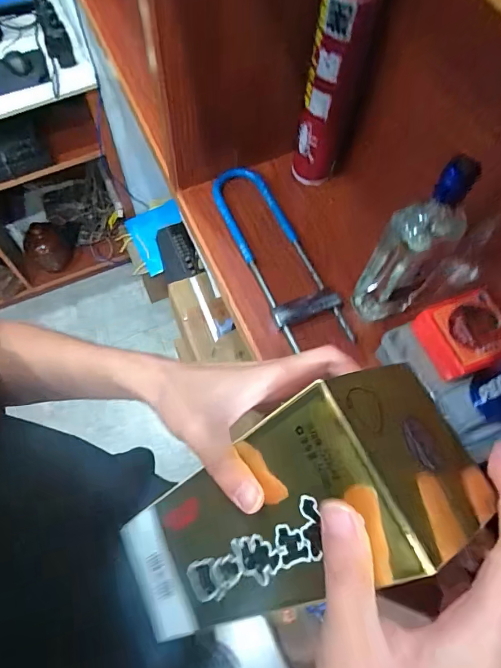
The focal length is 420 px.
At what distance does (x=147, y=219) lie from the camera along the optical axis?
63.89 inches

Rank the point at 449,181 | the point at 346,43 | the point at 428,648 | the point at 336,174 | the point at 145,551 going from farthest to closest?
the point at 336,174, the point at 346,43, the point at 449,181, the point at 145,551, the point at 428,648

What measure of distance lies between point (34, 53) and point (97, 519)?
1.330 m

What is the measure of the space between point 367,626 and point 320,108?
1.974ft

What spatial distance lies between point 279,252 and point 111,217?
4.065ft

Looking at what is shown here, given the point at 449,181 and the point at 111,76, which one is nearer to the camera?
the point at 449,181

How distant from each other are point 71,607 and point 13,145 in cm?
130.3

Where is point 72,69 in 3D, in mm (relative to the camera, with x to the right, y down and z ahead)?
(-490, -713, 1172)

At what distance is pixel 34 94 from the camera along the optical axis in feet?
3.720

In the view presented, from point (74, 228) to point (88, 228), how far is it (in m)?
0.086

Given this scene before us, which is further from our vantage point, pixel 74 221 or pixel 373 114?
pixel 74 221

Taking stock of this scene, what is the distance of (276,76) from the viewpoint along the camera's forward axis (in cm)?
69.3

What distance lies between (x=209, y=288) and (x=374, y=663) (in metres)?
0.879

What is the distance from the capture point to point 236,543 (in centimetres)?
23.2

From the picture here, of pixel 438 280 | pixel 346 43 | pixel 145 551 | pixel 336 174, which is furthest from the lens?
pixel 336 174

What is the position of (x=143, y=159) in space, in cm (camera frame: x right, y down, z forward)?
(-38.7, -60.7, 152.0)

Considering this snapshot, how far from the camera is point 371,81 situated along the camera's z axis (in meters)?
0.588

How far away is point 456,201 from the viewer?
0.427 m

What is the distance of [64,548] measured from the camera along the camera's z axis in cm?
32.8

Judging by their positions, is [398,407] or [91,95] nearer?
[398,407]

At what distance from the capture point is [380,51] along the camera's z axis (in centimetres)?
55.6

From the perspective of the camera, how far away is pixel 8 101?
1.143 meters

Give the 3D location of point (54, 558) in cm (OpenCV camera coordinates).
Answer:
(-16.5, 19.0, 32.3)
